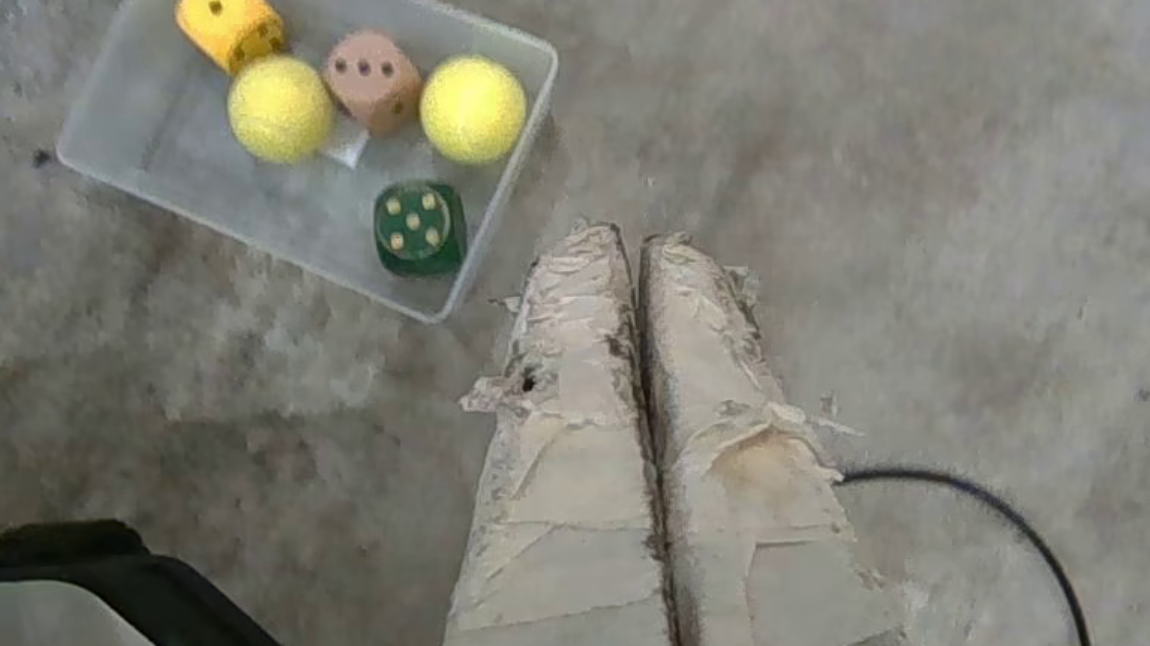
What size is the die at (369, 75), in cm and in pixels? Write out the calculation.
Real span ≈ 6.4 cm
Edge pixels: (338, 44), (412, 118)
Apparent span = √((412 - 338)² + (118 - 44)²) = 105 px
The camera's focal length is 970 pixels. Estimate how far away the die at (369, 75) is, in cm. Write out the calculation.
Depth = focal length · real span / apparent span = 970 · 6.4 / 105 = 59.1 cm
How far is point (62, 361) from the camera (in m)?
0.649
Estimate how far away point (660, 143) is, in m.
0.632
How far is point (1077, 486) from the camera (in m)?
0.591
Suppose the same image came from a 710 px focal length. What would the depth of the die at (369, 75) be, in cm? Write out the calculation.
Depth = focal length · real span / apparent span = 710 · 6.4 / 105 = 43.3 cm
